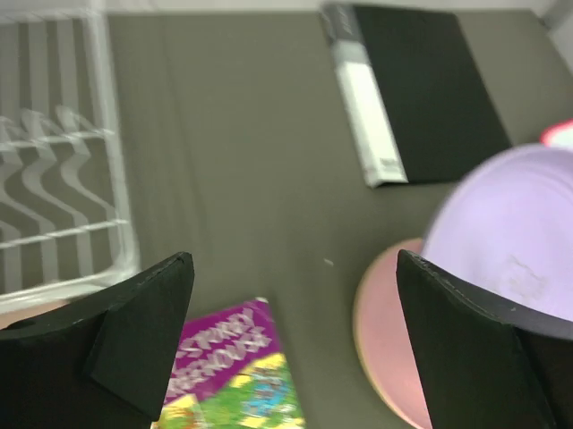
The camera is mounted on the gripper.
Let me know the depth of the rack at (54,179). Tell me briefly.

Looks like 37.5 centimeters.

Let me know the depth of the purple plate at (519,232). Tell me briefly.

Looks like 23.9 centimeters.

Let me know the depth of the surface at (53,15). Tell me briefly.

Looks like 45.4 centimeters.

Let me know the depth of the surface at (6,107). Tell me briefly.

Looks like 39.6 centimeters.

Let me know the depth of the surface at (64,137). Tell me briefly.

Looks like 39.2 centimeters.

